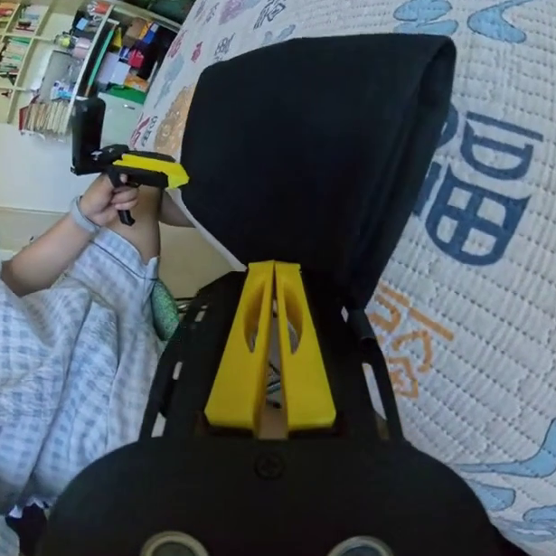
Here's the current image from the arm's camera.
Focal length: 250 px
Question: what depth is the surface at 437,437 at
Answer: About 107 mm

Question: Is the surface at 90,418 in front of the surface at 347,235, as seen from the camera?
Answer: No

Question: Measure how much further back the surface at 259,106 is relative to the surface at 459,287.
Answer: About 77 mm

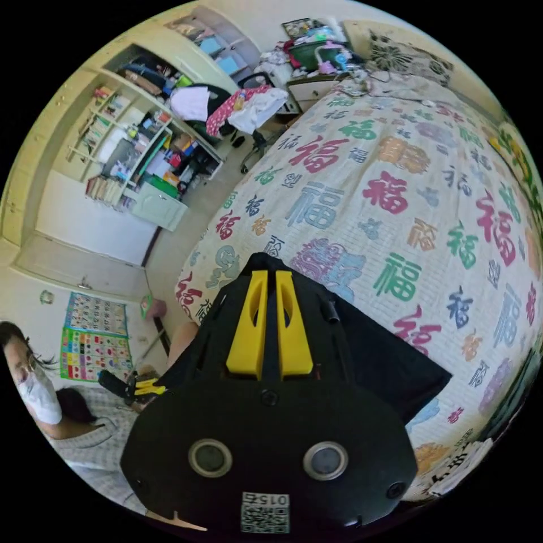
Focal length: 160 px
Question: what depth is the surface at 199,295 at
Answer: About 520 mm

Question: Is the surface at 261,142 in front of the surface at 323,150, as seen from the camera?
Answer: No

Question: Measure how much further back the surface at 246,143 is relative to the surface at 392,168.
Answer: About 1225 mm

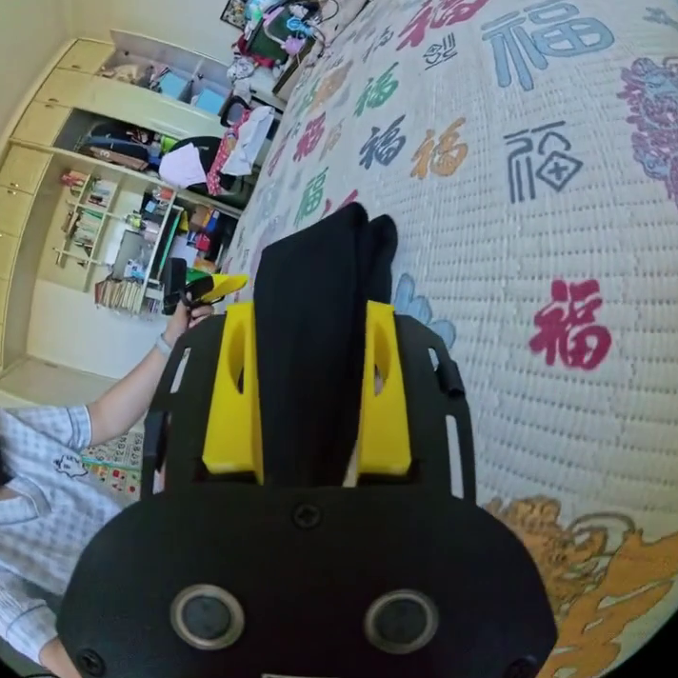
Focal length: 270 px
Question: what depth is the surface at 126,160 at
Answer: About 1401 mm

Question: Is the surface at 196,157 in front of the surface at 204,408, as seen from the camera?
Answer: No

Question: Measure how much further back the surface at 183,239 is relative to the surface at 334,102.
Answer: About 1732 mm

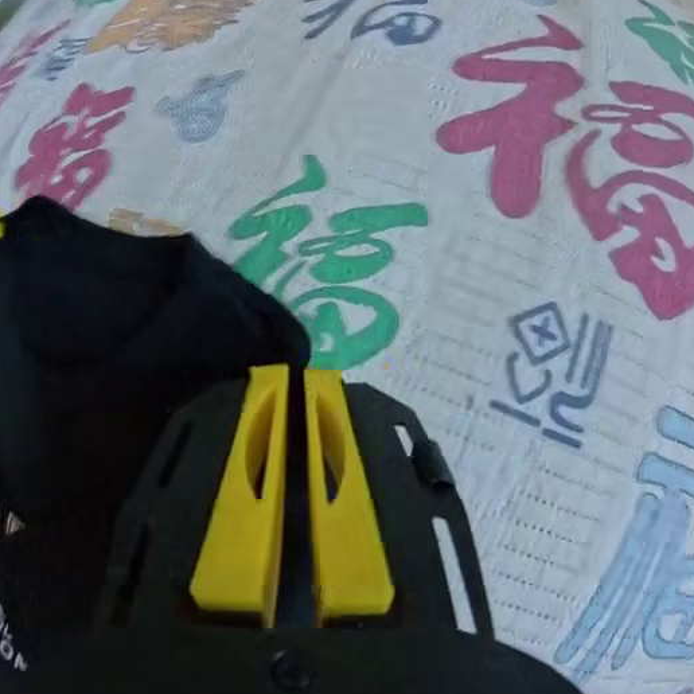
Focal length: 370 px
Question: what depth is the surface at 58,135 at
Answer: About 232 mm

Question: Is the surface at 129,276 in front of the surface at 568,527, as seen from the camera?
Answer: No

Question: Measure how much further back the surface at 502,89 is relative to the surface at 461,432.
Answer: About 28 mm

